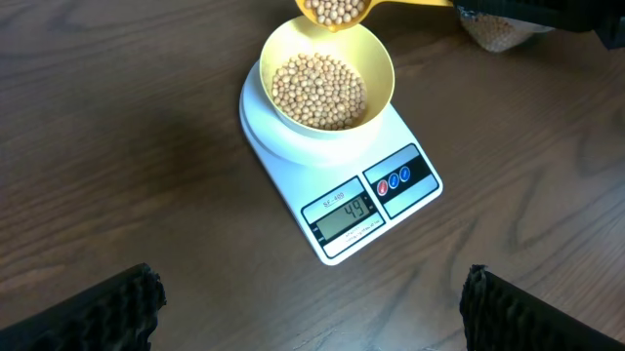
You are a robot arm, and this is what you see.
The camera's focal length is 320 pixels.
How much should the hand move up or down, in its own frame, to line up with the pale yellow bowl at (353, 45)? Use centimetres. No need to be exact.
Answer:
5 cm up.
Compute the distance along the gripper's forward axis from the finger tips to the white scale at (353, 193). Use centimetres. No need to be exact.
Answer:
20 cm.
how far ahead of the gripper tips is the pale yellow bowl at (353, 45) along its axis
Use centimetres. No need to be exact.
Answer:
26 cm.
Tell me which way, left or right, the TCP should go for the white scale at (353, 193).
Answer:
Right.
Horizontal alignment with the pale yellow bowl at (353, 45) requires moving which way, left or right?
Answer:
Right.
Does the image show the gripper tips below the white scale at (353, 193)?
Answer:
Yes.
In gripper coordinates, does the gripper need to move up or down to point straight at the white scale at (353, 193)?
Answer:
Down.
